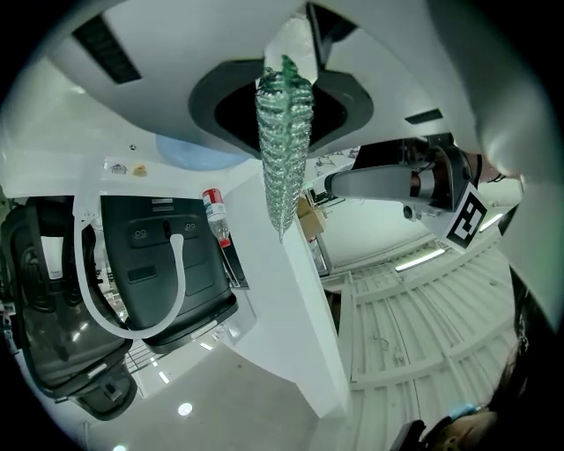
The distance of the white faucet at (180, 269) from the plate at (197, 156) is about 28 cm.
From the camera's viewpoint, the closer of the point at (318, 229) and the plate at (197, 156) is the plate at (197, 156).
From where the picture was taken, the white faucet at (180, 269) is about 24 cm away.
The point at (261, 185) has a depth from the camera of 50 cm.
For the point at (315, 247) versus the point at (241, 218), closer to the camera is the point at (241, 218).
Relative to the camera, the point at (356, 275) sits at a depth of 338 cm.
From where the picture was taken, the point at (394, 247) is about 316 cm away.
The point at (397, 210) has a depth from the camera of 308 cm.
